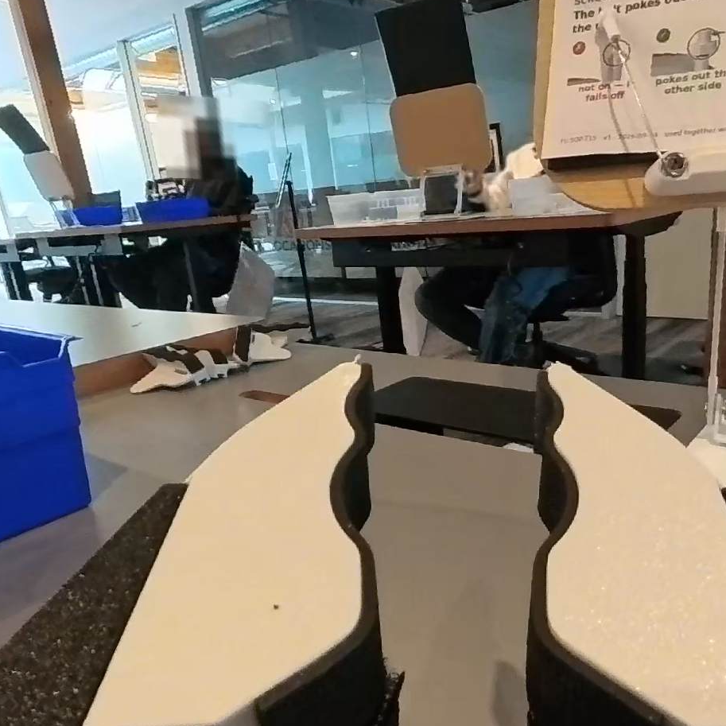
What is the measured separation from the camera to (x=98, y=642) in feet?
0.236

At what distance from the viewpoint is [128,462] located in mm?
477

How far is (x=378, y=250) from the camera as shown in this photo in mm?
2250

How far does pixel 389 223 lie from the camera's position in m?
2.095

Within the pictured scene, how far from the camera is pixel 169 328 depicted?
83.3 cm

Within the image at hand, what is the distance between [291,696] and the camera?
0.208ft

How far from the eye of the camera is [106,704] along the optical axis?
65mm

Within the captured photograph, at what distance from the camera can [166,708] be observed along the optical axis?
6.4 centimetres
